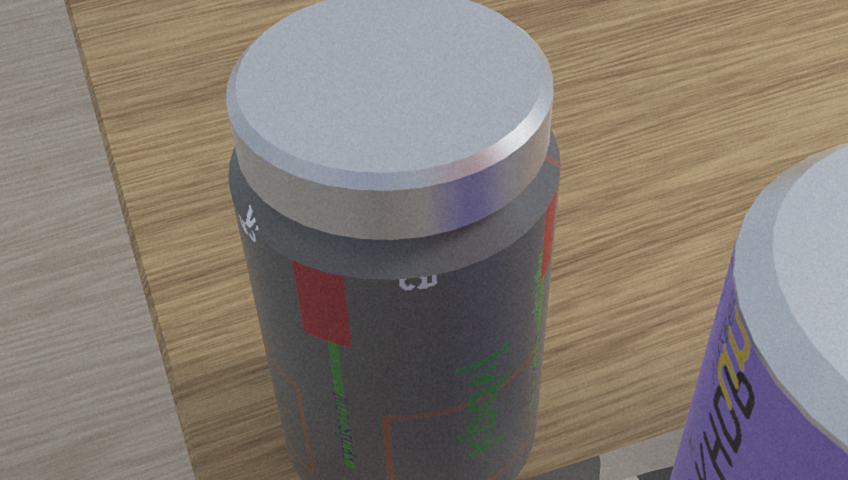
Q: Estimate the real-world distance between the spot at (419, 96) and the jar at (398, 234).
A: Around 25 millimetres.
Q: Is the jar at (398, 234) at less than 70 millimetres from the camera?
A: no
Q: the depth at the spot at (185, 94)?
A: About 357 millimetres.
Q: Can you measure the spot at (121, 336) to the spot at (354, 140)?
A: The distance is about 1328 millimetres.
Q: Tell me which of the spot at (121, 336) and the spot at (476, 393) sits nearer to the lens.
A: the spot at (476, 393)
